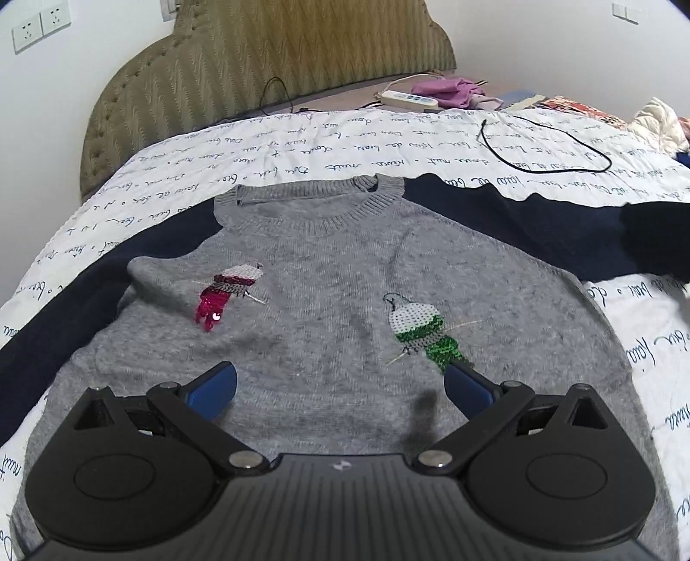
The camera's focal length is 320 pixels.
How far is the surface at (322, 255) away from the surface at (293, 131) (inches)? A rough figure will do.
15 inches
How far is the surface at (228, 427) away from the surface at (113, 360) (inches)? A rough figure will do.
4 inches
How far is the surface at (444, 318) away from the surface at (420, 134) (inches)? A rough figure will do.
16 inches
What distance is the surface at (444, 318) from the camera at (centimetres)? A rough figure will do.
21 centimetres
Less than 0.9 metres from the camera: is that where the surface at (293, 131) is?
yes
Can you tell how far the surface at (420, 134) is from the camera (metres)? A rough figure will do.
0.49 metres
